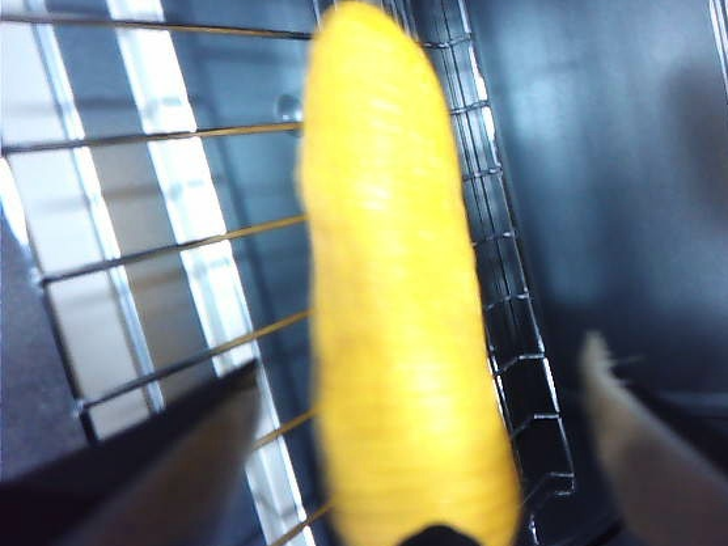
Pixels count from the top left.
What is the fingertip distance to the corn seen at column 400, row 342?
About 1.5 cm straight-line.

